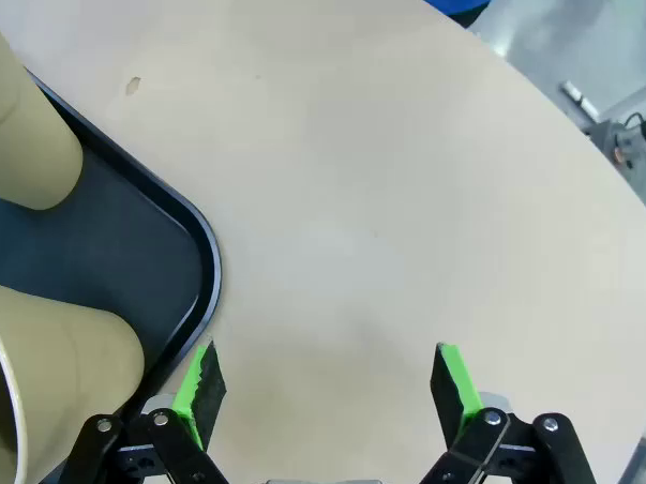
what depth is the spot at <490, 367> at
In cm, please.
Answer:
Roughly 26.0 centimeters.
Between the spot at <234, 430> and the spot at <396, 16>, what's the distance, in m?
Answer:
0.355 meters or so.
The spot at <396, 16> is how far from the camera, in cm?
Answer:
Depth: 30.3 centimeters.
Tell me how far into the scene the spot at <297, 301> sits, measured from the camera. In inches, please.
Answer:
Maybe 9.8 inches.
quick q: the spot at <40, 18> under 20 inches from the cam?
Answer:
yes
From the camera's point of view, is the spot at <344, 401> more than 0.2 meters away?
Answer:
yes
